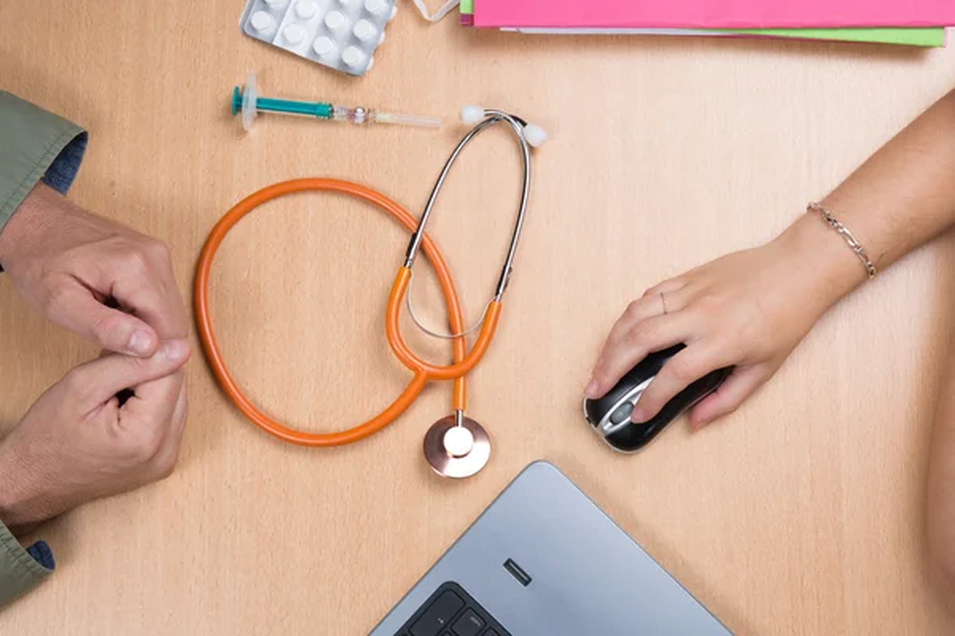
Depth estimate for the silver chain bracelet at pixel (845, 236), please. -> ~101.0 centimetres
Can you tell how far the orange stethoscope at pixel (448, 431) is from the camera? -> ~98.3 centimetres
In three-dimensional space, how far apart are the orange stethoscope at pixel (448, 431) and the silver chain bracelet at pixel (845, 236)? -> ~31.2 centimetres
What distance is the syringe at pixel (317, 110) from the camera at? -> ~102.5 centimetres
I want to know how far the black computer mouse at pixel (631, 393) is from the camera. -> ~97.9 centimetres
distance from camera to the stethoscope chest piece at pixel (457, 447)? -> ~97.6 centimetres
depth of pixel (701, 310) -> ~99.7 centimetres
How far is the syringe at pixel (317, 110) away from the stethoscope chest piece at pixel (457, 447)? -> ~26.2 centimetres
